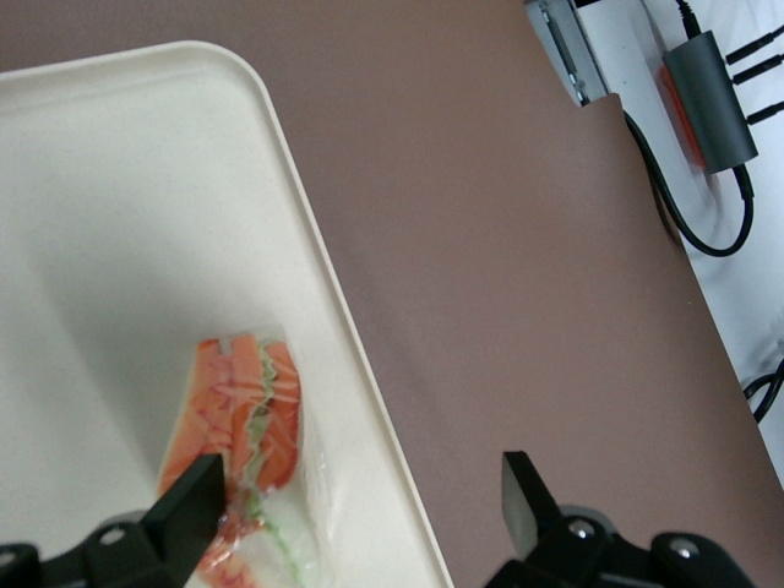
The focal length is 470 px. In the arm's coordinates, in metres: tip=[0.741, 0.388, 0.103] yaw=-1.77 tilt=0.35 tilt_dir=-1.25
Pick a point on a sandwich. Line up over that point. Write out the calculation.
Sandwich: pixel (246, 423)
Going straight down, the gripper lands at: (321, 403)
Offset right in the image ≈ -0.038 m
Offset up in the image ≈ 0.006 m, ignoring height (the point only appears below the landing spot because of the viewpoint)
Image right, in the arm's axes = (cos(yaw), sin(yaw)) = (cos(-1.77), sin(-1.77)) = (-0.198, -0.980)
Image up, in the arm's axes = (-sin(yaw), cos(yaw)) = (0.980, -0.198)
Move = offset right * image right + offset up * image up = -0.038 * (-0.198, -0.980) + 0.006 * (0.980, -0.198) = (0.013, 0.036) m
Goal = tip + move = (0.741, 0.388) + (0.013, 0.036) = (0.754, 0.424) m
Distance to move = sqrt(0.013^2 + 0.036^2) = 0.038 m
Already lined up (within 0.02 m)? 0.038 >= 0.02, so no
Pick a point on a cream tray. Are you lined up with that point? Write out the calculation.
Cream tray: pixel (124, 245)
Going straight down, the gripper lands at: (321, 403)
Offset right in the image ≈ -0.095 m
Offset up in the image ≈ 0.084 m
Image right, in the arm's axes = (cos(yaw), sin(yaw)) = (cos(-1.77), sin(-1.77)) = (-0.198, -0.980)
Image up, in the arm's axes = (-sin(yaw), cos(yaw)) = (0.980, -0.198)
Move = offset right * image right + offset up * image up = -0.095 * (-0.198, -0.980) + 0.084 * (0.980, -0.198) = (0.101, 0.076) m
Goal = tip + move = (0.741, 0.388) + (0.101, 0.076) = (0.842, 0.464) m
Distance to move = sqrt(0.101^2 + 0.076^2) = 0.126 m
Lined up (within 0.02 m)? 0.126 >= 0.02, so no
